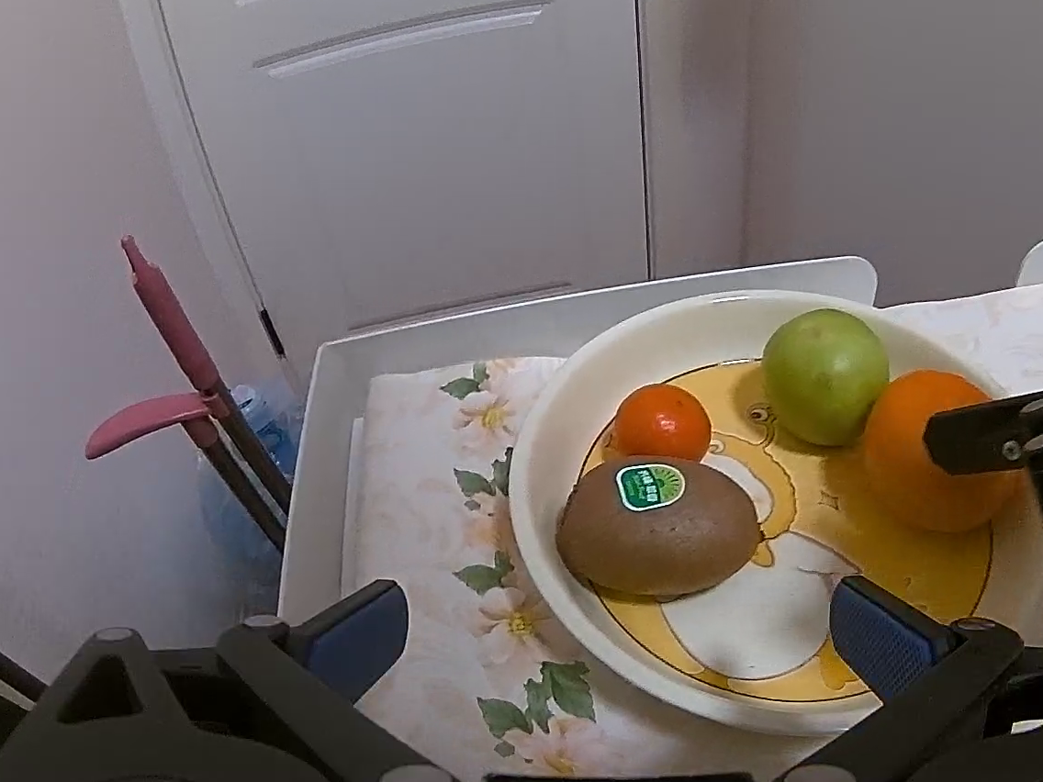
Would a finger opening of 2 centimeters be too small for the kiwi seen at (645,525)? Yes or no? yes
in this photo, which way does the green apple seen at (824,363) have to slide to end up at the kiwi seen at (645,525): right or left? left
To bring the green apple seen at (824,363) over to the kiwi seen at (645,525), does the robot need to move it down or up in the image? down
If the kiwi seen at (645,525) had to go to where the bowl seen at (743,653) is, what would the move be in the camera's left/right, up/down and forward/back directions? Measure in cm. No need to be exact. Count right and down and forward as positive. (+3, +4, +0)
